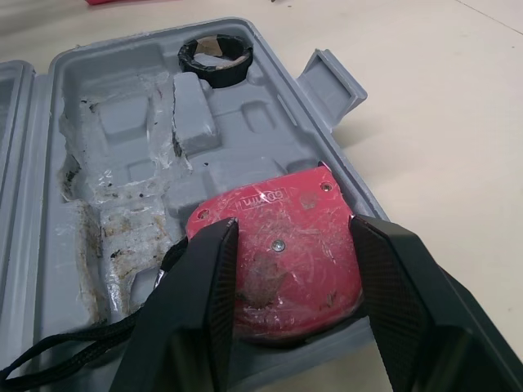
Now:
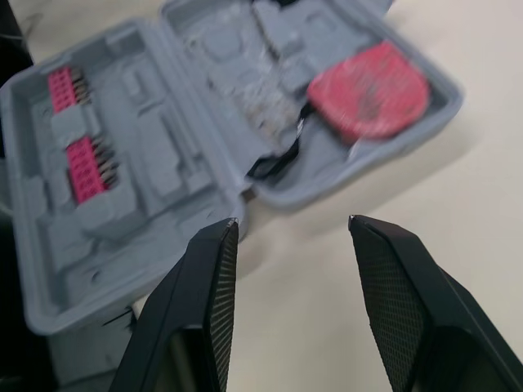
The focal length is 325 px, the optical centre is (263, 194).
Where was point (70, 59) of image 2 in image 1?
out of view
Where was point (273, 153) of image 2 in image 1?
[100, 317]
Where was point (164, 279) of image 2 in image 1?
on the gripper
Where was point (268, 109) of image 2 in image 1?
[136, 230]
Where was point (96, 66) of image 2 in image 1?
out of view
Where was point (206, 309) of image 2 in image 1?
on the gripper
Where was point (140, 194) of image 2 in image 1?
out of view
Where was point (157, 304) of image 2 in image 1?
on the gripper
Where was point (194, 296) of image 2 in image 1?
on the gripper
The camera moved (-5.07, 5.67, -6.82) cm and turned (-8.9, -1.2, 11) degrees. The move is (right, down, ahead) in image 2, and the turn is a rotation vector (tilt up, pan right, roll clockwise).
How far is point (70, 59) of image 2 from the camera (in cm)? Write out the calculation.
In image 1: out of view, so can't triangulate
Estimated depth ≈ 25.0 cm
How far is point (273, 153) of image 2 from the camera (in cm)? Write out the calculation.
In image 1: (100, 317)
Lens distortion: small
With the camera's turn undone = (100, 317) rotated by (8.9, 1.2, -11) degrees = (136, 287)
Parallax in x = 136 - 273 = -137 px
Pixels from centre = 136 - 263 = -127 px
Depth = (focal length · move right - pixels from centre · move ahead) / parallax = (325 · (-5.07) - (-127) · (-6.82)) / (-137) = (-1647.75 - 866.14) / (-137) = -2513.89 / (-137) = 18.3 cm
